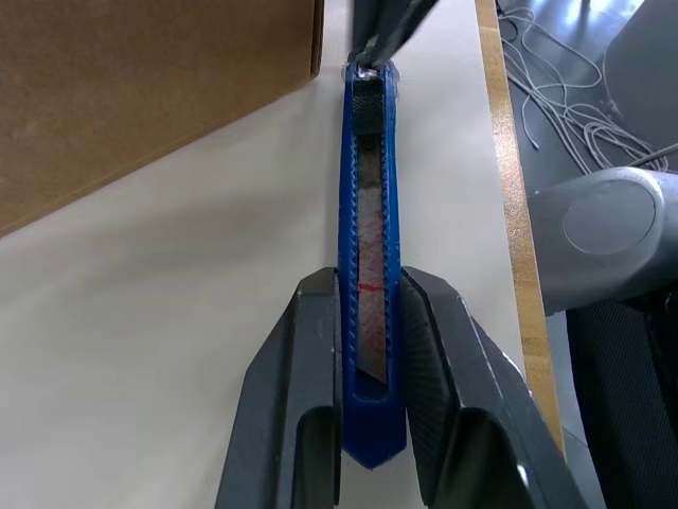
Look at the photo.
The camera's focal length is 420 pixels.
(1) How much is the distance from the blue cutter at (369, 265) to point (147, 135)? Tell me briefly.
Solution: They're about 67 mm apart.
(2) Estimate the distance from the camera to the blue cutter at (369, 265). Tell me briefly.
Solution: Roughly 99 mm.
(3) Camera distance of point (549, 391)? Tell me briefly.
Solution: 95 mm.
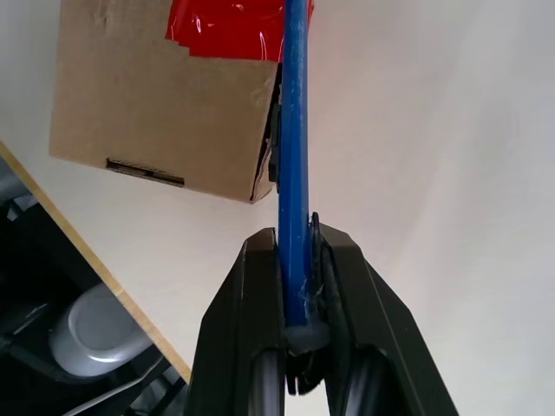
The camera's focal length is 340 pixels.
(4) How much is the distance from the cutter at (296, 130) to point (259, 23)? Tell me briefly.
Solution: They're about 54 mm apart.
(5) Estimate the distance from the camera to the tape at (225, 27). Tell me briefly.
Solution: Roughly 116 mm.
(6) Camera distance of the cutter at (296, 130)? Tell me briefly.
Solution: 82 mm.
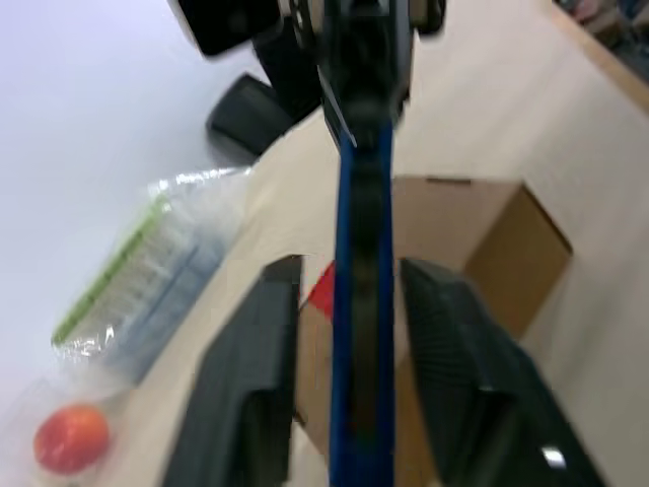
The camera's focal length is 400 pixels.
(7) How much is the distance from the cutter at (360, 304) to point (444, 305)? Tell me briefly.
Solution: They're about 22 mm apart.
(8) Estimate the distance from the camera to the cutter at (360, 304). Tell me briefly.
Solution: Roughly 90 mm.
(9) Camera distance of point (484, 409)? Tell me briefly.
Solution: 61 mm.
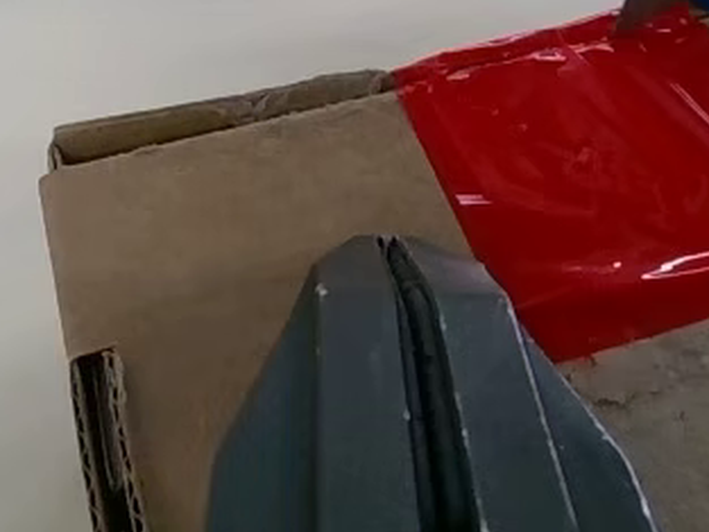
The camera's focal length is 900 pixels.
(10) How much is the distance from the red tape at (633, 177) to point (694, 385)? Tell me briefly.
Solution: They're about 30 mm apart.
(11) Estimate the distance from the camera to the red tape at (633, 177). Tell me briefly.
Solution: Roughly 118 mm.
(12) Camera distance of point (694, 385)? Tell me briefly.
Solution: 101 mm.
